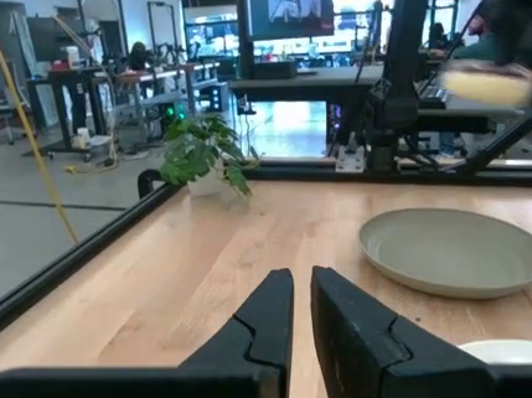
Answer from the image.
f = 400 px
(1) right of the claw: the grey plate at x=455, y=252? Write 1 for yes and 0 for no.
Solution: 1
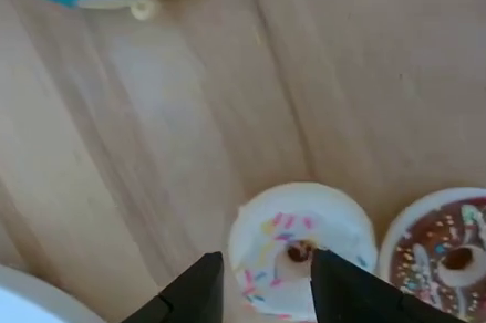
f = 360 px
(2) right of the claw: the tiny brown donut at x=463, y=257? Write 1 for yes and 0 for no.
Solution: 1
